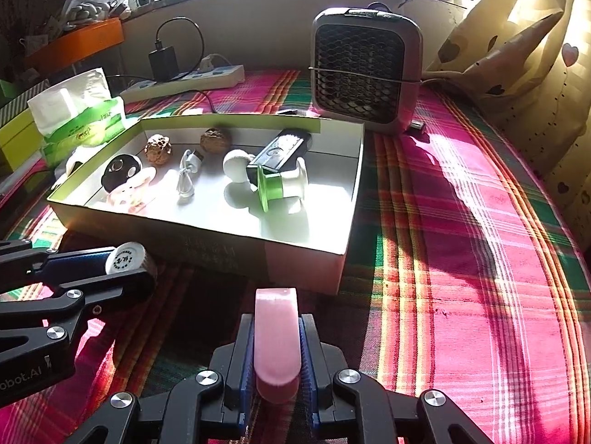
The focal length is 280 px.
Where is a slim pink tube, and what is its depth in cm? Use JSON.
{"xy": [276, 353], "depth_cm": 9.8}
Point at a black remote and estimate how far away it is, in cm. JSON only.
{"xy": [292, 144], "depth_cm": 21.1}
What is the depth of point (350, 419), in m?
0.066
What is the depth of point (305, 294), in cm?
15.2
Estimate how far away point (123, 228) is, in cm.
16.5
